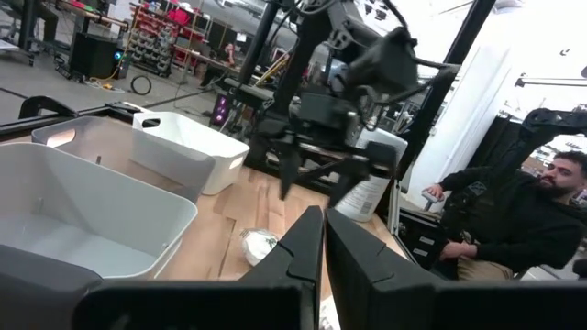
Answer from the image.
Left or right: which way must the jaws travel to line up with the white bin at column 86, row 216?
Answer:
left
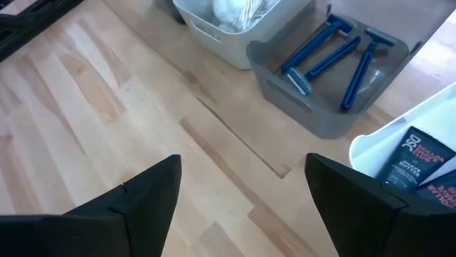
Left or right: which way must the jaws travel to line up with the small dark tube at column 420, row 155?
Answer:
right
